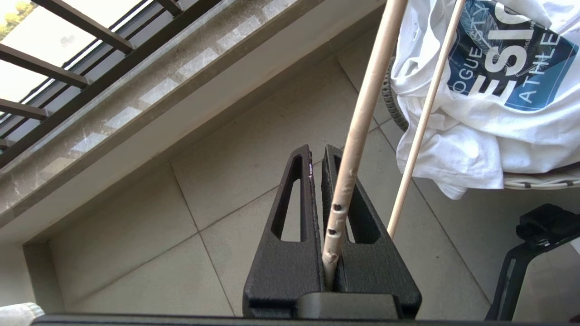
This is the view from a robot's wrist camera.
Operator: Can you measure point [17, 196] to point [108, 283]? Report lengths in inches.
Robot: 16.2 inches.
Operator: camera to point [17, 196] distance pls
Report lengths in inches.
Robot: 29.8 inches.
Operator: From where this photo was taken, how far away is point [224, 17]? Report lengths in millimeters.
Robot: 623 millimeters.
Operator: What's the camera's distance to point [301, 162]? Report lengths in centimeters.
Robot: 12.6 centimeters.
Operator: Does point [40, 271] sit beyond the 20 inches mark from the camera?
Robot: Yes.
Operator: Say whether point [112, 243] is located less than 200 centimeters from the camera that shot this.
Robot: Yes.
